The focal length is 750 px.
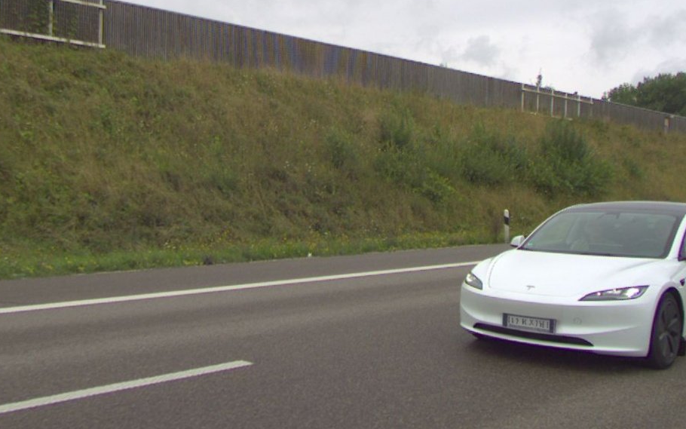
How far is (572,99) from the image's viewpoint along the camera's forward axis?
56193 mm

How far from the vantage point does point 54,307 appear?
29.2ft

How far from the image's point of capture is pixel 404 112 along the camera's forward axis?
31474 millimetres

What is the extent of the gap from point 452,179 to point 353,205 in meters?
5.86

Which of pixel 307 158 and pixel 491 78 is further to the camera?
pixel 491 78

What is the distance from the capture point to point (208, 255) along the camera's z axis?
15633mm

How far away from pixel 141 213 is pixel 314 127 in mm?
11680

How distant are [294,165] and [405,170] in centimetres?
573

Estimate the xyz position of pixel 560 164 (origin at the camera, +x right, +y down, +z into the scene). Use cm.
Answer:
(1023, -234, 3801)

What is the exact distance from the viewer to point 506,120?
1720 inches

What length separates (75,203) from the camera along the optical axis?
17763 millimetres

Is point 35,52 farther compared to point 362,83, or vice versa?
point 362,83

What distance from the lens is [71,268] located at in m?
13.8

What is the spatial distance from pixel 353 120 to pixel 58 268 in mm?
20320

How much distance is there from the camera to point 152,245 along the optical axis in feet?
58.4

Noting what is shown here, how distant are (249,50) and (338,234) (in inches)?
503

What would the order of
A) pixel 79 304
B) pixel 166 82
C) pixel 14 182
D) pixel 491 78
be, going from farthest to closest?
pixel 491 78 → pixel 166 82 → pixel 14 182 → pixel 79 304

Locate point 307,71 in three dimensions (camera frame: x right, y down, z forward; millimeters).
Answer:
(-1621, -6168, 33498)

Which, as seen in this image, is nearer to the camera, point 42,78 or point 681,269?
point 681,269

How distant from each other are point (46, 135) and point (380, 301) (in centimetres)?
1326

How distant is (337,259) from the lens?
16319 mm

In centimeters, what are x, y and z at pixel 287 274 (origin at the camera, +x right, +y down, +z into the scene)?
(-99, 101, 1307)

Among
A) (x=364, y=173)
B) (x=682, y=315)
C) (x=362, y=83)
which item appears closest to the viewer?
(x=682, y=315)
